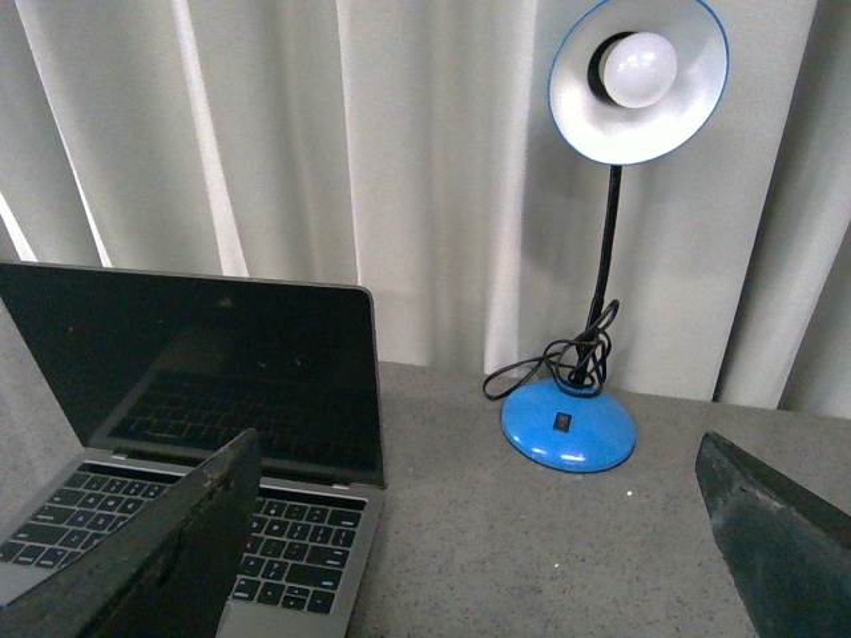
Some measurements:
Is the white bulb positioned to the left or right of the gripper in this frame?
Right
How far must you still advance to be level with the white bulb in centimeters?
Approx. 32.1 centimeters
How much up or down, in tool terms, separates the jaws' aim from the white bulb in centimeters?
4.3 centimeters up
